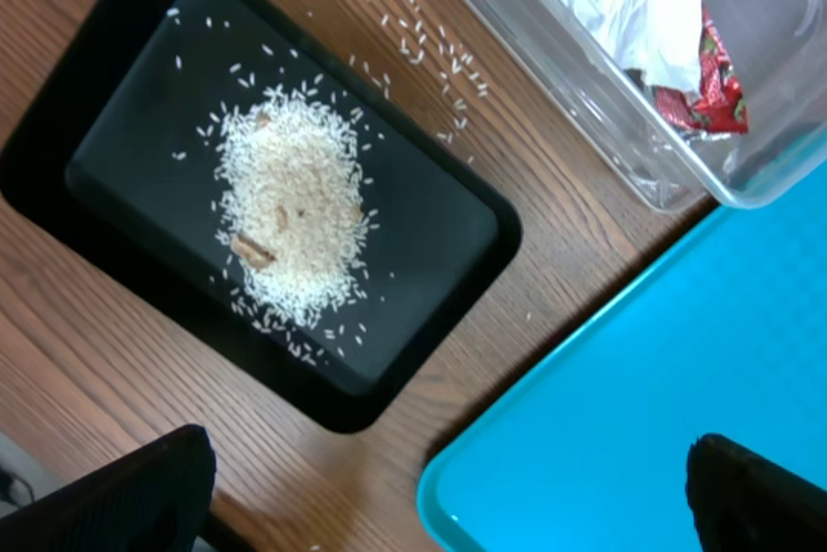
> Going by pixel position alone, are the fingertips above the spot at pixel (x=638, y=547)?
Yes
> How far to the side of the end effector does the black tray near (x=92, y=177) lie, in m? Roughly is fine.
Left by 0.24 meters
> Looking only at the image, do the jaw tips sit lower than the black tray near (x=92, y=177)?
Yes
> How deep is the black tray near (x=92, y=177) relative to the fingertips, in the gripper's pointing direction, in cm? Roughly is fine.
Around 25 centimeters
